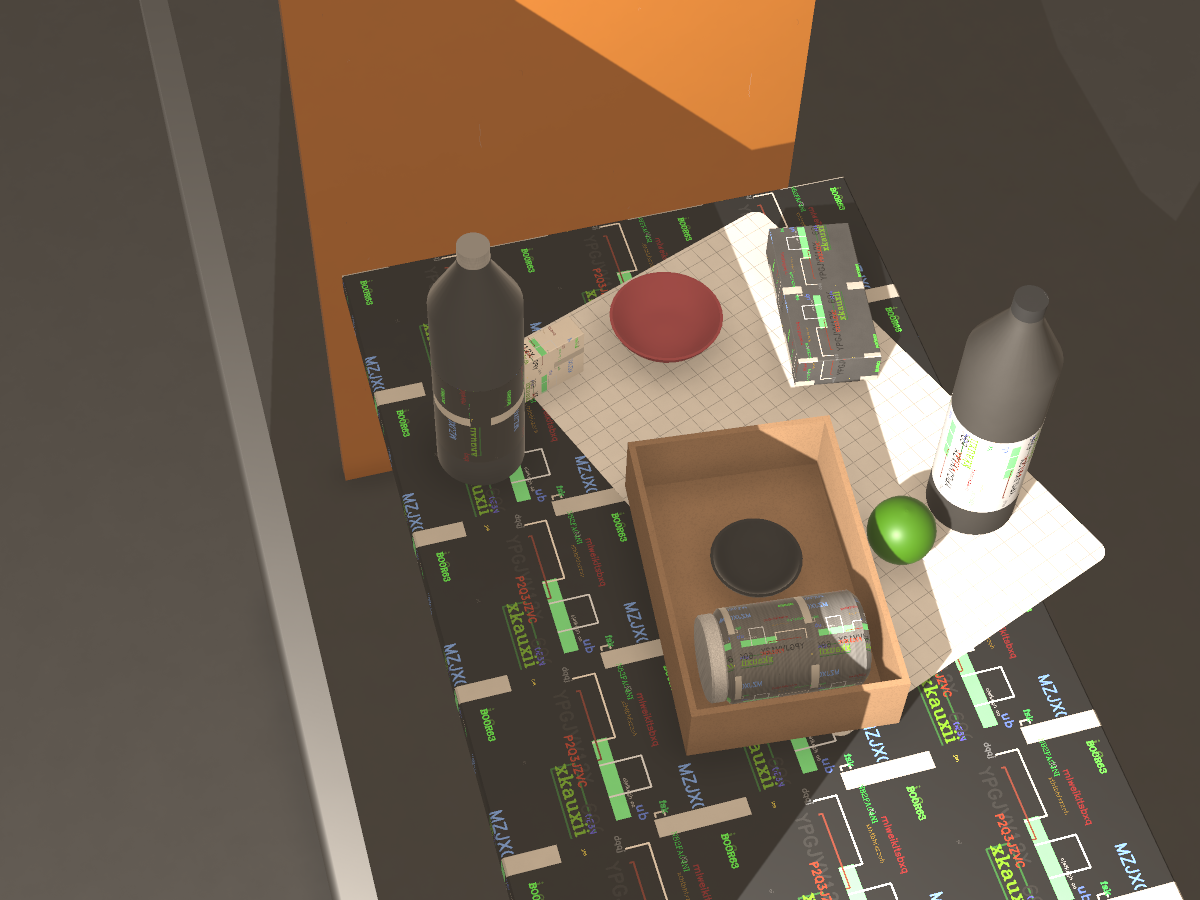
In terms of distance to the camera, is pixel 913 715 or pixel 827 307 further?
pixel 827 307

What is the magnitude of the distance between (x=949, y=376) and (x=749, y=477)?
935 millimetres

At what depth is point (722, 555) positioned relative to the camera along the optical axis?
1974 mm

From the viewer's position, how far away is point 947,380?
289.3cm

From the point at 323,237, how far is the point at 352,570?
51.5cm

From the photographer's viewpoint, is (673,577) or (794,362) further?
(794,362)

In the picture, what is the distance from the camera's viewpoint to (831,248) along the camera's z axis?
2.164m

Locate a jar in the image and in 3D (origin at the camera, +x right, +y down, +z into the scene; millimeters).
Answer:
[782, 647], at (163, 177, 1833)

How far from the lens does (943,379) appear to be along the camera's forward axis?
289.4cm

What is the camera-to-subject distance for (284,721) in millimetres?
2559

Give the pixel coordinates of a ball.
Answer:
(901, 530)

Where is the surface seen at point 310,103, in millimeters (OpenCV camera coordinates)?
(-310, -370, 2193)

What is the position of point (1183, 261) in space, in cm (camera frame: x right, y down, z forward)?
(86.3, -27.9, 303.1)

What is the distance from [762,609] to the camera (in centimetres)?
185.5

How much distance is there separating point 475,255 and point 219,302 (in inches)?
15.92

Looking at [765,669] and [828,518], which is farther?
[828,518]

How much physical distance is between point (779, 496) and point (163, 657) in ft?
3.150

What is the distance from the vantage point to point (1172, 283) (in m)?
3.006

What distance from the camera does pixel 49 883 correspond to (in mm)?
2429
